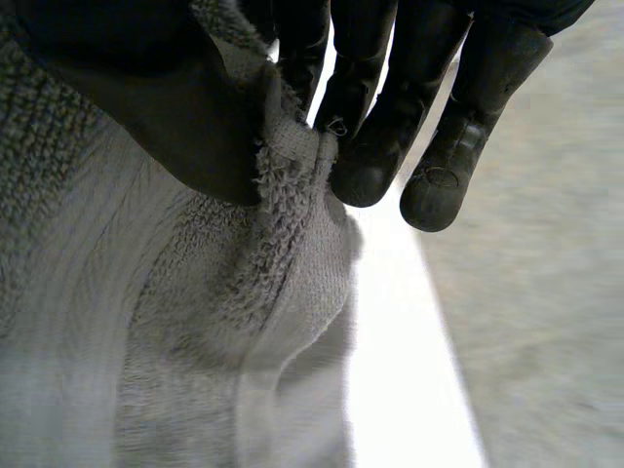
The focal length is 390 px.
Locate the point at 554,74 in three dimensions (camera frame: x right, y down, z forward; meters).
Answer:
(0.444, -0.283, 0.687)

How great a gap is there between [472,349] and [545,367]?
0.334 ft

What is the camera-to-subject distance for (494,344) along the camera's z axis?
596 mm

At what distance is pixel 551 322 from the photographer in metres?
0.562

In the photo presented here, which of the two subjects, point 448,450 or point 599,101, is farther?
point 599,101

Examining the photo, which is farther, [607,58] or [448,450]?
[607,58]

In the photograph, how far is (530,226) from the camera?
0.623 m

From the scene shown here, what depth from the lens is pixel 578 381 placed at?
52.0 cm

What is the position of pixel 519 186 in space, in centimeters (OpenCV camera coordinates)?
(36.2, -7.6, 65.5)

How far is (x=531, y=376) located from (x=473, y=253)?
0.680 ft

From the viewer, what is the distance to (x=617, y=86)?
62.0 cm

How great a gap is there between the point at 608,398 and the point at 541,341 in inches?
3.84

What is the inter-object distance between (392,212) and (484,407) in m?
0.330

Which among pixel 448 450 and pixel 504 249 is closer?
pixel 448 450

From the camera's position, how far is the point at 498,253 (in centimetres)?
63.7

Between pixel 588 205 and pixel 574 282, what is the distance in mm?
123

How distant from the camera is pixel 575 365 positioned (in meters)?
0.529

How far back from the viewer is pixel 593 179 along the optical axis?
593 mm

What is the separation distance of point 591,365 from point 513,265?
17.0cm

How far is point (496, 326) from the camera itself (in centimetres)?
60.2

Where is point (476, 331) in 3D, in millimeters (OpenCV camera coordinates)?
(271, 162, 617)
